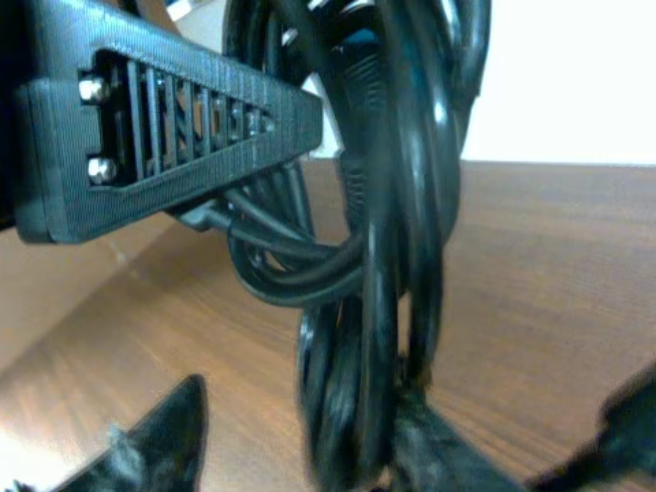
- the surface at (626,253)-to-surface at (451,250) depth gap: 10.8 cm
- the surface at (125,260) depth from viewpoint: 95.2 cm
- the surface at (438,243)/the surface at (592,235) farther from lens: the surface at (592,235)
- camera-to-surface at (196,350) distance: 62.8 cm
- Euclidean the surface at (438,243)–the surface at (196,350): 60.3 cm
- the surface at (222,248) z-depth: 83.6 cm
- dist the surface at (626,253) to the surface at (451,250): 18.2 cm
